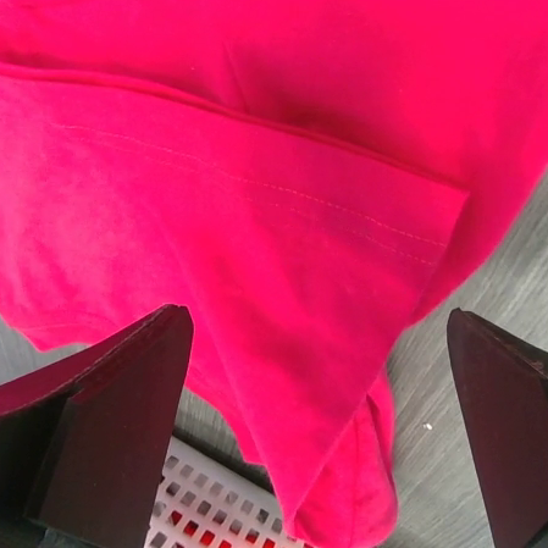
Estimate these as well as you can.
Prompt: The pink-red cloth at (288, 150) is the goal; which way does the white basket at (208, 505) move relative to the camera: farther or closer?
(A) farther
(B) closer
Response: B

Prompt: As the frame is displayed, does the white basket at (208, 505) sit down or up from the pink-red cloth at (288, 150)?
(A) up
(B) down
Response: B

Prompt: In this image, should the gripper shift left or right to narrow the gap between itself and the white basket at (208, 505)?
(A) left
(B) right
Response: A

